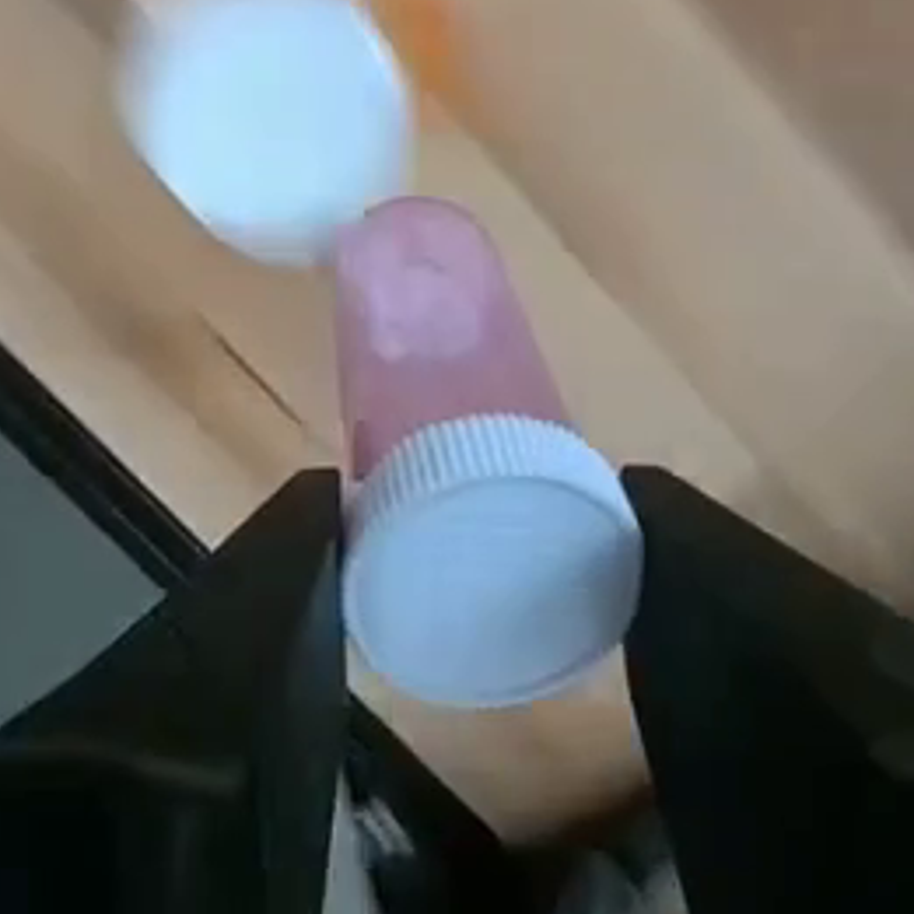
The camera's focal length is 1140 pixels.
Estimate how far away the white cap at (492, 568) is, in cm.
9.8
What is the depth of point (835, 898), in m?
0.062
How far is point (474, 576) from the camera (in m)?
0.090
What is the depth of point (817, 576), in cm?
8.1
